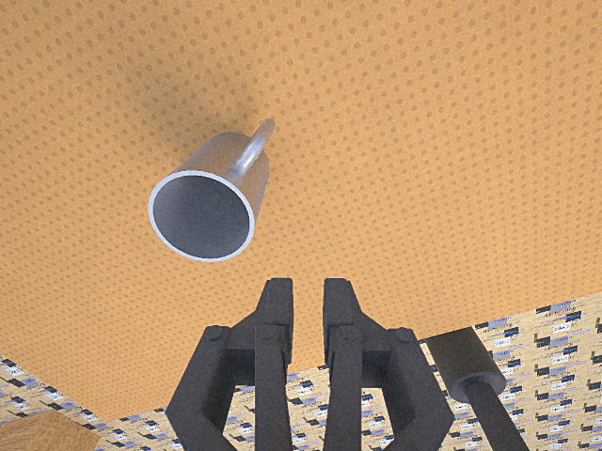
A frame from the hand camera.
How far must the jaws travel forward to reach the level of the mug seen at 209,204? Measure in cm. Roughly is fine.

It's 16 cm.

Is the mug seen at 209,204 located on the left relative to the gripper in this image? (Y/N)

Y

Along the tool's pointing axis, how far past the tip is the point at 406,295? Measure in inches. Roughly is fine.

About 8 in along the axis.

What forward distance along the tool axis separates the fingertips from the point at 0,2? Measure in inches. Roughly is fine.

I'd say 8 in.

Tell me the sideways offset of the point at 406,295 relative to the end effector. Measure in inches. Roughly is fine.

Roughly 5 in right for the point at 406,295.

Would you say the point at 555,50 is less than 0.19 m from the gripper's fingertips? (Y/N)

N

